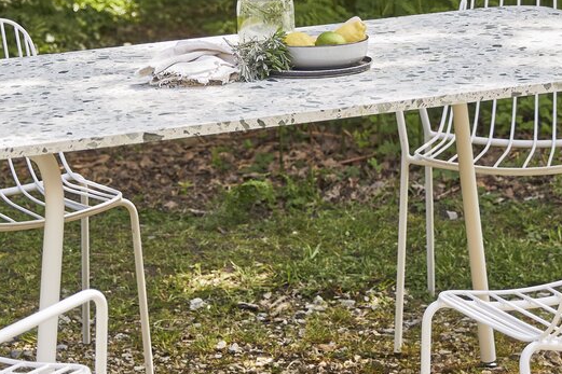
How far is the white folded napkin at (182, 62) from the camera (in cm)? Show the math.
Edge pixels: (138, 71), (238, 67)
Physical span ≈ 25.3 cm
Span in the image = √((238 - 138)² + (71 - 67)²) = 100 px
Focal length ≈ 1510 px
Depth = focal length · physical span / span in the image = 1510 · 25.3 / 100 = 382.0 cm
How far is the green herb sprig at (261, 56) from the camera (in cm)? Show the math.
Edge pixels: (238, 63), (289, 53)
Physical span ≈ 13.1 cm
Span in the image = √((289 - 238)² + (63 - 53)²) = 52 px
Depth = focal length · physical span / span in the image = 1510 · 13.1 / 52 = 380.4 cm
